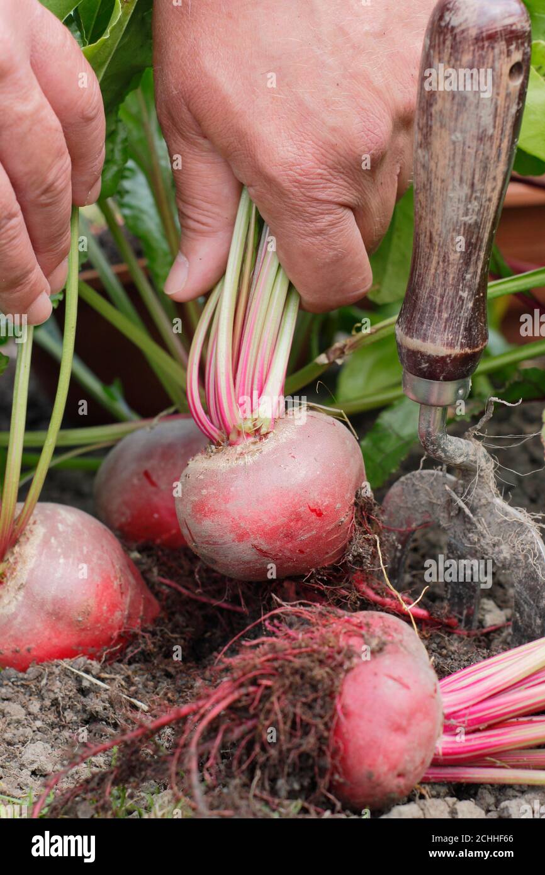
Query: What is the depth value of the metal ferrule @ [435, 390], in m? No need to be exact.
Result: 0.44 meters
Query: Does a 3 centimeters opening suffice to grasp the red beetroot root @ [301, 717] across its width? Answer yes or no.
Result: no
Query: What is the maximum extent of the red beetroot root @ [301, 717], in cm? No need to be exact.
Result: 13 centimeters
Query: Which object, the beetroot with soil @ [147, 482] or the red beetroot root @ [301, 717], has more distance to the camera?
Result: the beetroot with soil
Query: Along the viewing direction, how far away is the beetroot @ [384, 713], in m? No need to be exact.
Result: 0.39 meters
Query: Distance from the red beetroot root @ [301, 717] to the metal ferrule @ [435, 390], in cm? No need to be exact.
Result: 12 centimeters
